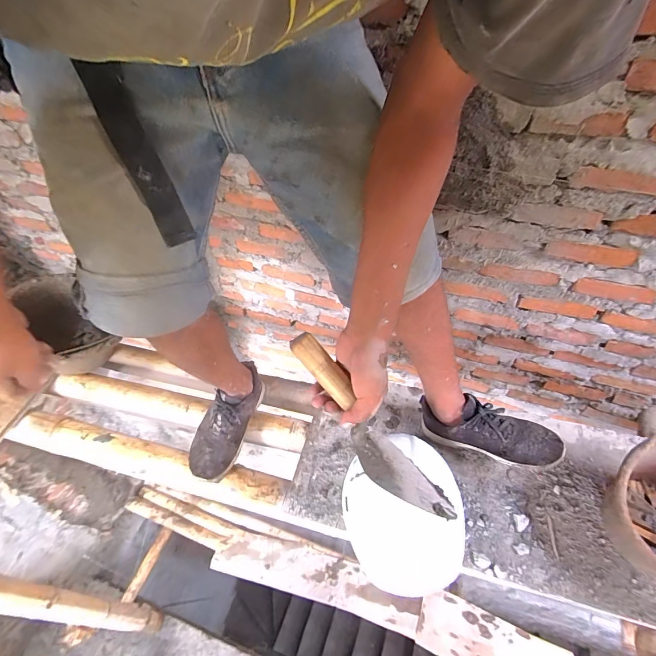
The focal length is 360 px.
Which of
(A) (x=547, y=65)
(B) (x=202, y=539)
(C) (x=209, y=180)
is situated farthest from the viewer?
(B) (x=202, y=539)

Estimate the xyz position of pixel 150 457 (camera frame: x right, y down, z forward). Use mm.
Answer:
(-387, 283, 782)

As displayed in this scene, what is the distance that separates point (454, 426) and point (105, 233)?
641 mm

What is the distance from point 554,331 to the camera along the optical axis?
856 mm

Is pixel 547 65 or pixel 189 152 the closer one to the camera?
pixel 547 65

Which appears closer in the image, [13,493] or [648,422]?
[648,422]

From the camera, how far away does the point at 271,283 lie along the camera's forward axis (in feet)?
3.51

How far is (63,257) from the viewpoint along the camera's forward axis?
53.33 inches

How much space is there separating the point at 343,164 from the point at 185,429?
2372mm

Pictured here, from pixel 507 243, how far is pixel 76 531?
256.3 centimetres

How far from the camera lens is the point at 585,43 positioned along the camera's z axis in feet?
0.75

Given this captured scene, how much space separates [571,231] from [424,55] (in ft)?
1.79

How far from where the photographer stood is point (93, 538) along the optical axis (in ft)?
7.07

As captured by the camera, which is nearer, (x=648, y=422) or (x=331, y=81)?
(x=331, y=81)

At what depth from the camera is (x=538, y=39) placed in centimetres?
23.0

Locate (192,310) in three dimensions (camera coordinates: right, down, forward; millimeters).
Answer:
(-171, -23, 453)

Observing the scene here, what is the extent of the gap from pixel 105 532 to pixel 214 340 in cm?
236.2

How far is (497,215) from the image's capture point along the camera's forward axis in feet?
2.33

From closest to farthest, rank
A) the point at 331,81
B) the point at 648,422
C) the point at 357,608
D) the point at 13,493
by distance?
the point at 331,81 → the point at 648,422 → the point at 13,493 → the point at 357,608

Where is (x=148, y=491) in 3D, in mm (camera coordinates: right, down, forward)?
(-1206, 1098, 2412)

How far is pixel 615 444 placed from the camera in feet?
2.52

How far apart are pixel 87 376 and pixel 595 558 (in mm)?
1168

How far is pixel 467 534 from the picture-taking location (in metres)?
0.65
